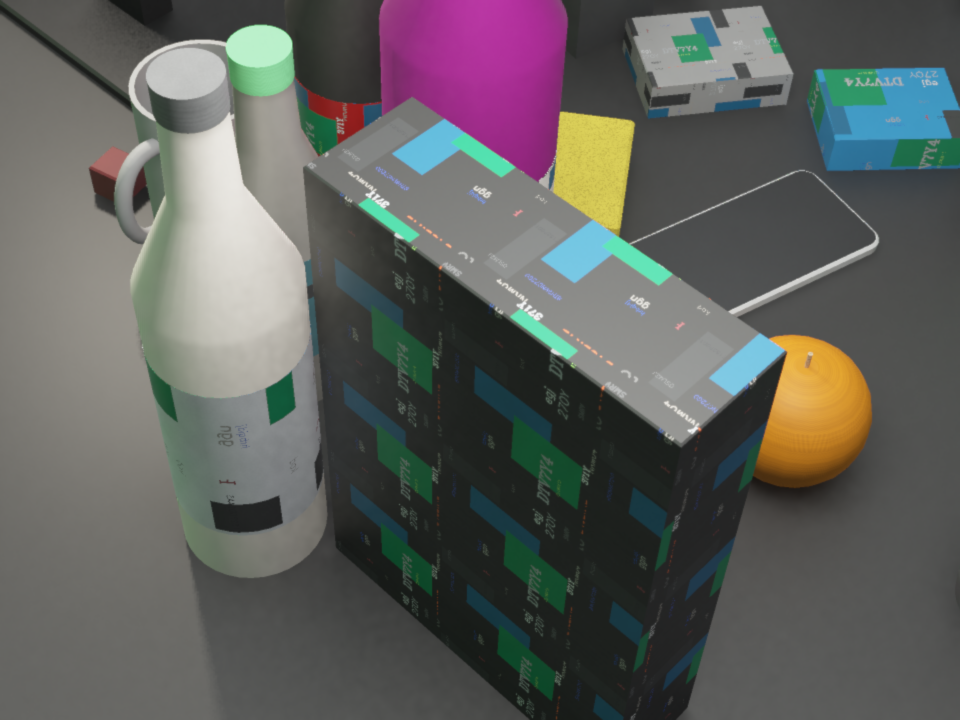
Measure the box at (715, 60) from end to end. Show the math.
Real span: about 10.2 cm
Edges: (630, 69), (783, 53)
Span in pixels = sqrt((783 - 630)^2 + (69 - 53)^2) = 154 px
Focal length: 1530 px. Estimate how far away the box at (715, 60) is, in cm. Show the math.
Distance from the camera = focal length * real span / span in pixels = 1530 * 10.2 / 154 = 101.3 cm
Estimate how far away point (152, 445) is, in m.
0.84
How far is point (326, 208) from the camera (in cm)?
59.6
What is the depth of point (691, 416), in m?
0.52
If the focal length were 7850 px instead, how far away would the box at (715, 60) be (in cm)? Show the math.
Distance from the camera = focal length * real span / span in pixels = 7850 * 10.2 / 154 = 519.9 cm
